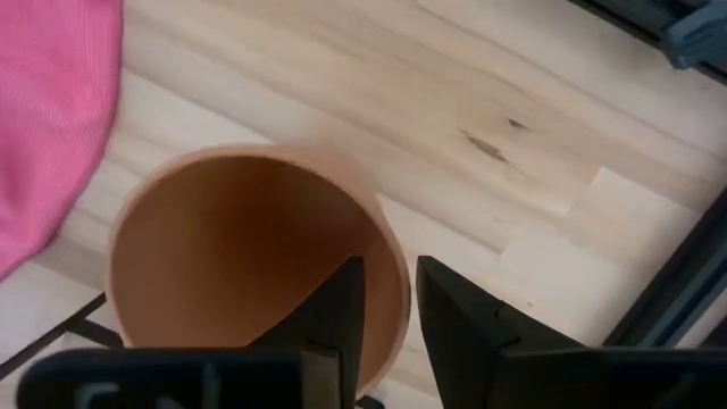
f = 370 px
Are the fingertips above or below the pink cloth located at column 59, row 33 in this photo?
Below

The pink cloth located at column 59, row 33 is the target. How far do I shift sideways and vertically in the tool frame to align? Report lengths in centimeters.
16.9cm to the left / 7.4cm up

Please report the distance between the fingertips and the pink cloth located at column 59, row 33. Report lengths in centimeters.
Roughly 21.8cm

